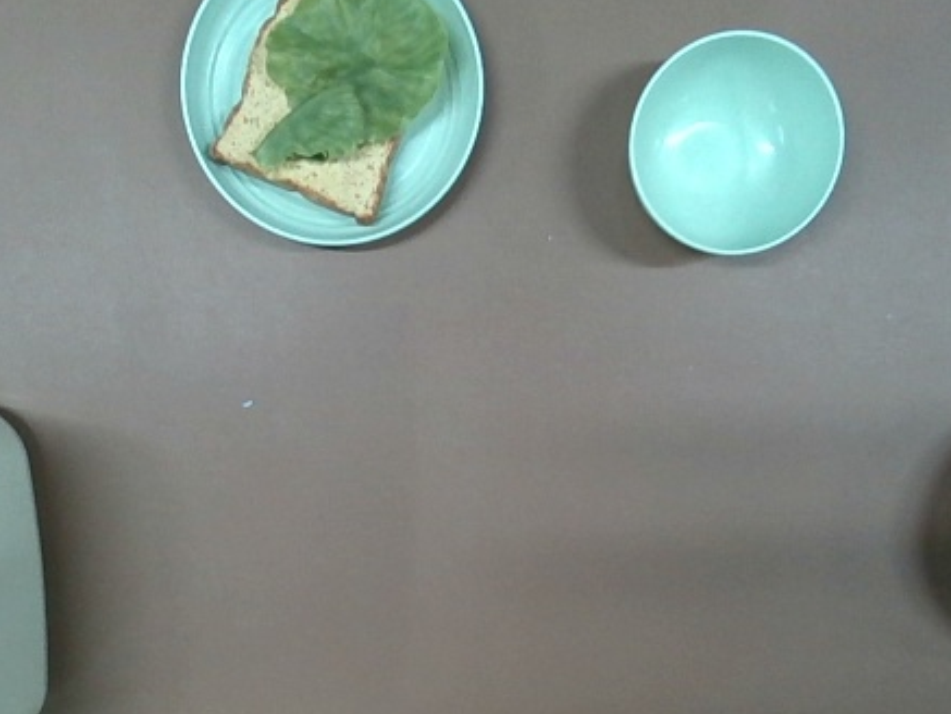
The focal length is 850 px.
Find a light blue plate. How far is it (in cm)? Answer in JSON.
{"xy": [438, 144], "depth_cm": 56.6}
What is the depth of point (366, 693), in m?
0.639
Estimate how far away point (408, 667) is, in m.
0.635
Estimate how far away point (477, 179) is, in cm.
58.0
